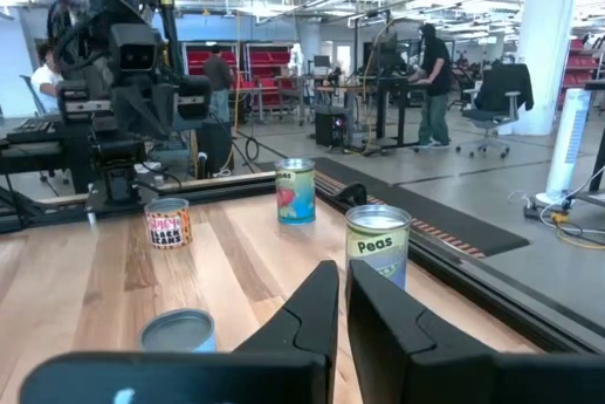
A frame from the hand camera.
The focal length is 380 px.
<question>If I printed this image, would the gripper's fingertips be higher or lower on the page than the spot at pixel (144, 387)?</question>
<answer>higher</answer>
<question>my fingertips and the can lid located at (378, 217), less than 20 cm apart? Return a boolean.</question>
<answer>false</answer>
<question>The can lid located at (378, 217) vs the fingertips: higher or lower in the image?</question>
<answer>higher</answer>
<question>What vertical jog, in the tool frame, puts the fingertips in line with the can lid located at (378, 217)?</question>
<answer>down 8.6 cm</answer>
